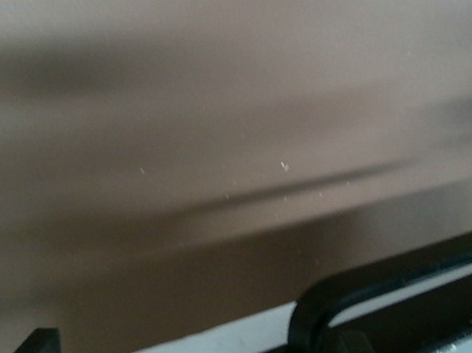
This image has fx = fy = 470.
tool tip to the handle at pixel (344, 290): 2.2 in
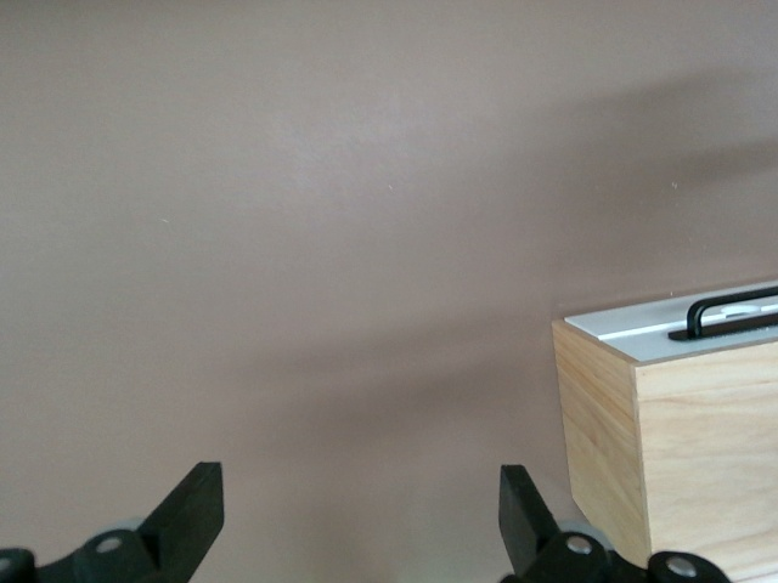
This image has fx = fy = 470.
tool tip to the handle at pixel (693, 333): 16.2 in
